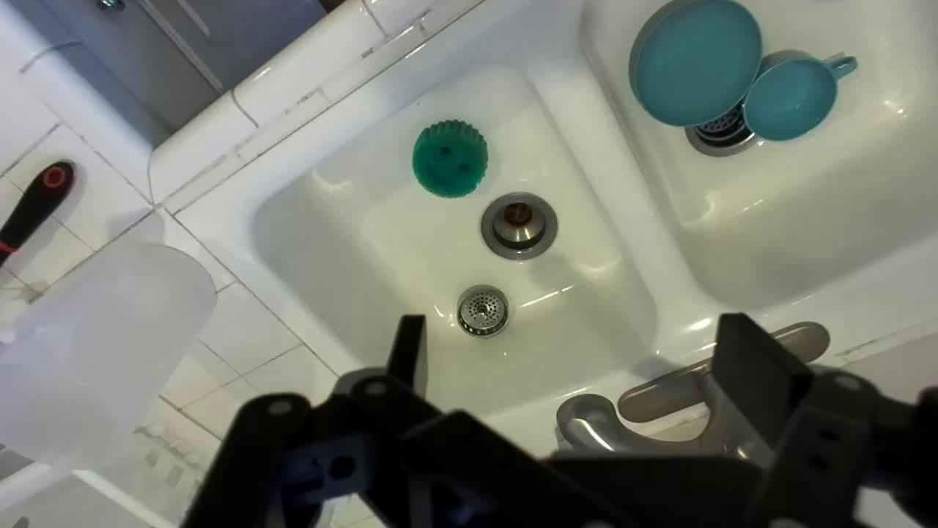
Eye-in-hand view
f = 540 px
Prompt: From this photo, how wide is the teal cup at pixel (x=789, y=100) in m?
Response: Approximately 0.097 m.

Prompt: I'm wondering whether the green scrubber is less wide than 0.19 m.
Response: Yes.

